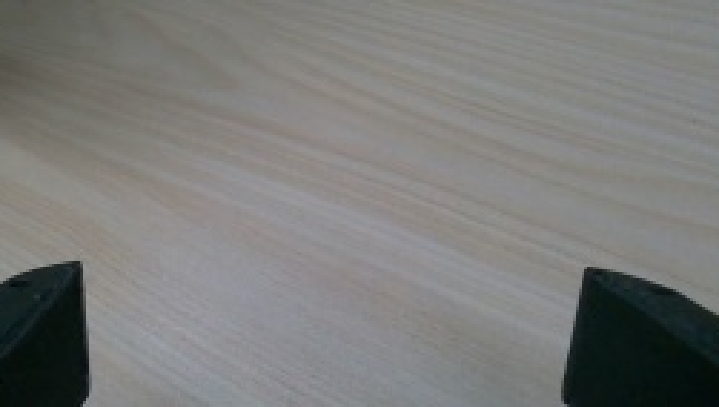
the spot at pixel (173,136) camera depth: 19.7 cm
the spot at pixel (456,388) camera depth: 14.4 cm
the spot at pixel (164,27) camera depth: 23.9 cm
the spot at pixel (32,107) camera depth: 20.2 cm
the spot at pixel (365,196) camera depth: 18.4 cm
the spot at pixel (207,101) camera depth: 21.0 cm
